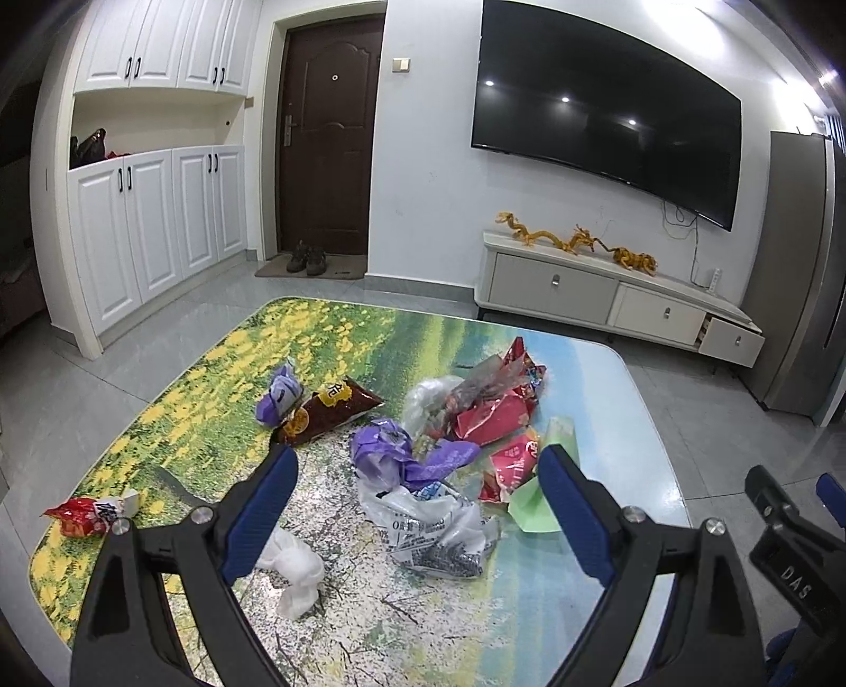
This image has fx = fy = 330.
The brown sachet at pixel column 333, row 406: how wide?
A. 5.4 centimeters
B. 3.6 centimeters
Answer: B
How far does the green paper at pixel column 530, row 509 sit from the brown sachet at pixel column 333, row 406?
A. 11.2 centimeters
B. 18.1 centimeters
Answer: B
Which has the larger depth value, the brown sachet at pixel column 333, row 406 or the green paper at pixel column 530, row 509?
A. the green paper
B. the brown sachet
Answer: B
